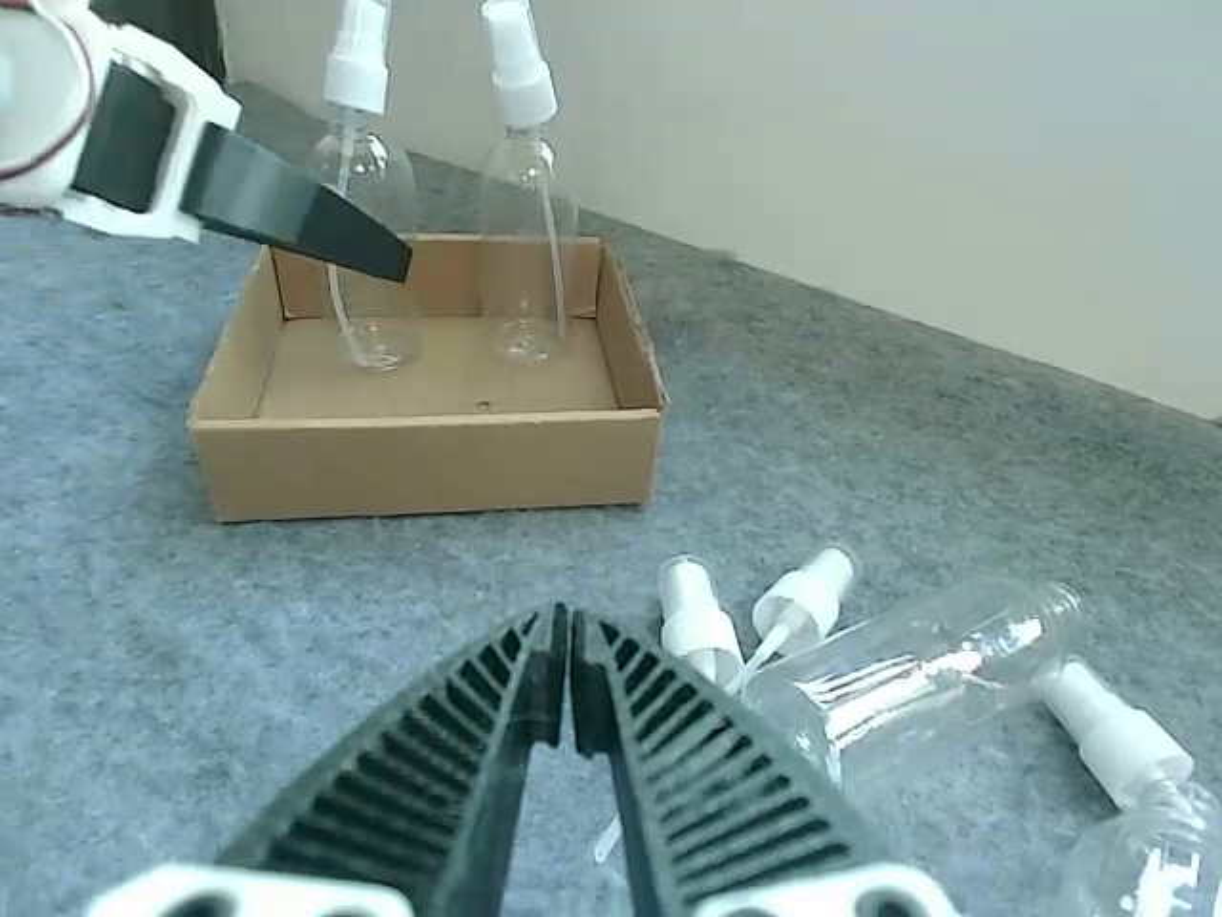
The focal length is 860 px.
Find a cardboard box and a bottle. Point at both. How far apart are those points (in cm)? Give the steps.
Cardboard box: at (302, 434), depth: about 27.8 cm
Bottle: at (527, 211), depth: about 35.5 cm
Offset in the image plane: about 11.4 cm
Depth offset = 35.5 - 27.8 = 7.7 cm
Total distance = sqrt(offset in the image plane^2 + depth offset^2) = sqrt(11.4^2 + 7.7^2) = 13.8 cm
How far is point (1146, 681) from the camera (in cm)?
27.6
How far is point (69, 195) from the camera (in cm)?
19.5
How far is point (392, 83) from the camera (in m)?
0.60
